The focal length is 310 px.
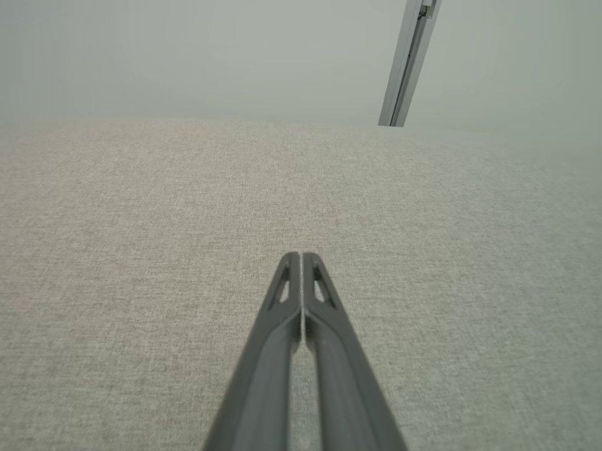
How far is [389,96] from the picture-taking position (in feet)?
2.178

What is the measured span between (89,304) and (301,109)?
589 millimetres

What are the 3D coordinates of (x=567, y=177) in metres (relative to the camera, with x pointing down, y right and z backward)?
(-0.051, 0.281, -0.310)

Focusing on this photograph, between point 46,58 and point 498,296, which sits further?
point 46,58

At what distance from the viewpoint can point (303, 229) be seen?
215 millimetres

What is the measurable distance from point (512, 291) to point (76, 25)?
745 millimetres

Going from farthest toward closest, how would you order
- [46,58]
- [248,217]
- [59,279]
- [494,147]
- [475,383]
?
[46,58] → [494,147] → [248,217] → [59,279] → [475,383]

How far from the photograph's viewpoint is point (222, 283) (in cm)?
17.6

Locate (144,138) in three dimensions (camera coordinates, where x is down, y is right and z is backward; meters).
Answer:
(-0.092, -0.165, -0.329)

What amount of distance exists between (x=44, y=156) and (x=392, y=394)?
0.351 metres

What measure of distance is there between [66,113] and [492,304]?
2.571 feet

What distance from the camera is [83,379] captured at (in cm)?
13.4

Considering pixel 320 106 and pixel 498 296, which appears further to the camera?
pixel 320 106

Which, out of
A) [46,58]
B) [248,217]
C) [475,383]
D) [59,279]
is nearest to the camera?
[475,383]

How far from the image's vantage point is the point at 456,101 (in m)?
0.679

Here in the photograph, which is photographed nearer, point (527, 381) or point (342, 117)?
point (527, 381)

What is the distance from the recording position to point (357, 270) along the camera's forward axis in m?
0.188

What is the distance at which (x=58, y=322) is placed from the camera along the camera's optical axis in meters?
0.153

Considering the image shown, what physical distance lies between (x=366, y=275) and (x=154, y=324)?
4.76 inches

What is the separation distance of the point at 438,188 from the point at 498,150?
151mm

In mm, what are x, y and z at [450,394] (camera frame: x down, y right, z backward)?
(80, 71, -138)

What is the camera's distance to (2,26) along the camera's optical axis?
1.722ft

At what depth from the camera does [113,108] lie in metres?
0.627
